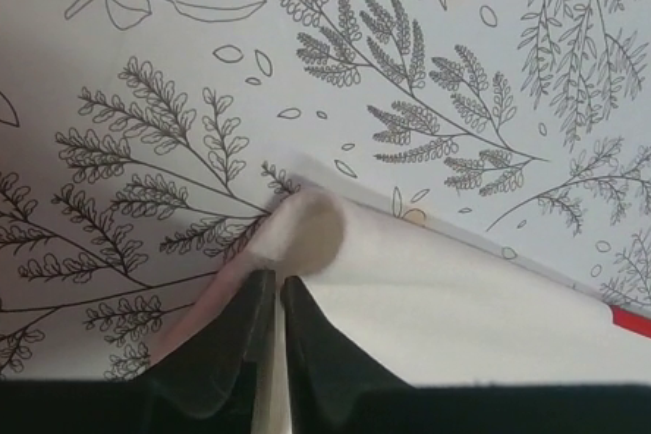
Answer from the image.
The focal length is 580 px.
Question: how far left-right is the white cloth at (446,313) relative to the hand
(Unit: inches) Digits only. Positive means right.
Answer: +2.2

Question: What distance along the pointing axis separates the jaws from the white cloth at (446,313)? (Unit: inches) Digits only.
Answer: 0.6

